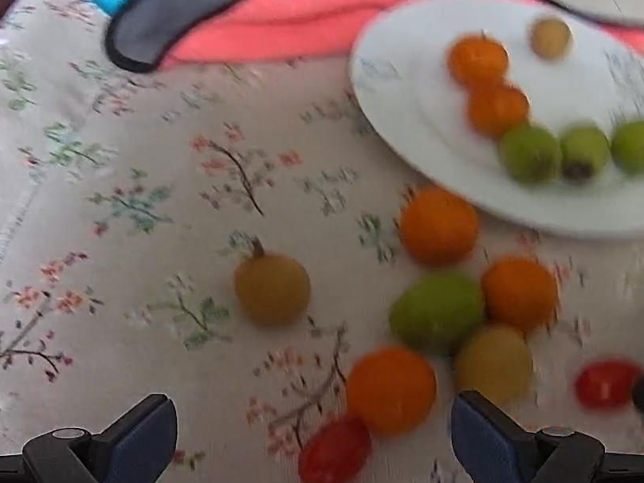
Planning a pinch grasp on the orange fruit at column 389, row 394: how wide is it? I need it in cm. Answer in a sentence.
A grasp on the orange fruit at column 389, row 394 requires a jaw opening of about 3.0 centimetres.
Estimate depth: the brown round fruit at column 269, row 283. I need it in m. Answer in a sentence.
The depth of the brown round fruit at column 269, row 283 is 0.213 metres.
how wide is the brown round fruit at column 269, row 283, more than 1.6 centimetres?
yes
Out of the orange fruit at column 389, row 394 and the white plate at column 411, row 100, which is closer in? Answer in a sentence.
Of the orange fruit at column 389, row 394 and the white plate at column 411, row 100, nearest the camera position is the orange fruit.
